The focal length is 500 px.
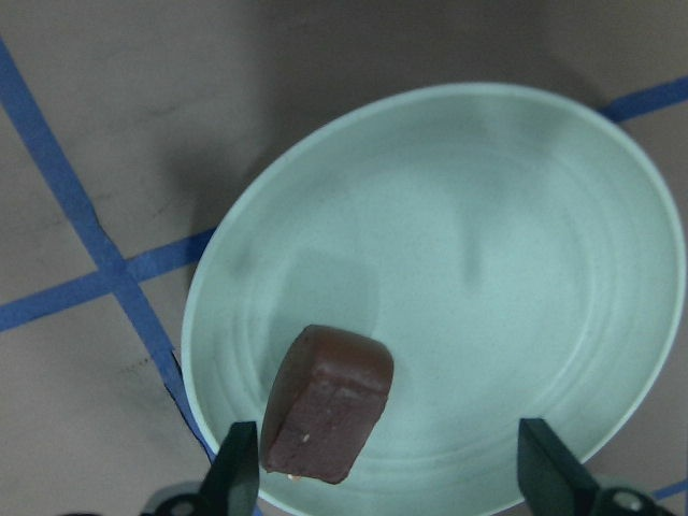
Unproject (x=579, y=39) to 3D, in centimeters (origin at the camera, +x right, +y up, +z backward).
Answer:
(8.3, 7.9, -17.9)

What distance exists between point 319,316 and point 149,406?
83 mm

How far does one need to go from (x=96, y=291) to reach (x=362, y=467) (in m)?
0.14

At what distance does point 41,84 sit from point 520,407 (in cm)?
23.7

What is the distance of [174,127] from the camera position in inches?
6.63

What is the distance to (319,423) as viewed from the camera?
0.17 meters

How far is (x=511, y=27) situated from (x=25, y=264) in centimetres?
19.2

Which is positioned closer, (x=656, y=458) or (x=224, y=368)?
(x=224, y=368)

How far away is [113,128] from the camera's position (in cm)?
16.5

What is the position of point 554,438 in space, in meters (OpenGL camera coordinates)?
(0.056, -0.049, -0.134)

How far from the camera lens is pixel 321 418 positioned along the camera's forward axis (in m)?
0.17

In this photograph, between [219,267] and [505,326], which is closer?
[219,267]

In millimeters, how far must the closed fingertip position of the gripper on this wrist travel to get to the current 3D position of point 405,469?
92

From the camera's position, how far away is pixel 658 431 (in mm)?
272

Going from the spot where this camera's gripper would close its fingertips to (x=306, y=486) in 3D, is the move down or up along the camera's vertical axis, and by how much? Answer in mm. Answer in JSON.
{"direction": "down", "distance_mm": 42}

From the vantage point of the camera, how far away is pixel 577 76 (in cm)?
18.4

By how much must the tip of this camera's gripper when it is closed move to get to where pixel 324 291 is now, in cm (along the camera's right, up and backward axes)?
(-2.2, 4.5, -3.9)

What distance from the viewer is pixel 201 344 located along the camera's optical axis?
0.588ft

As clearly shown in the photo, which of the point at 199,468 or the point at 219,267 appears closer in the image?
the point at 219,267

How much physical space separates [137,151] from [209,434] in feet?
0.35

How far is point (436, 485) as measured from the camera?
0.790 feet

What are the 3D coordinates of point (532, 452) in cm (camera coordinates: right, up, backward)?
(5.1, -5.4, -13.7)

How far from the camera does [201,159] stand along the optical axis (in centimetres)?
17.4

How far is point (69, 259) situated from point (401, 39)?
0.465 feet

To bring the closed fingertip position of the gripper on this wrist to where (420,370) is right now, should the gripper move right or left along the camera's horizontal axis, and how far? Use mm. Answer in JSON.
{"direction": "right", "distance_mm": 21}

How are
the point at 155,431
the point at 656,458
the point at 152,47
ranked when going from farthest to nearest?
1. the point at 656,458
2. the point at 155,431
3. the point at 152,47

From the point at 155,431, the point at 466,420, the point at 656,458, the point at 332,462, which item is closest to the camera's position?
the point at 332,462
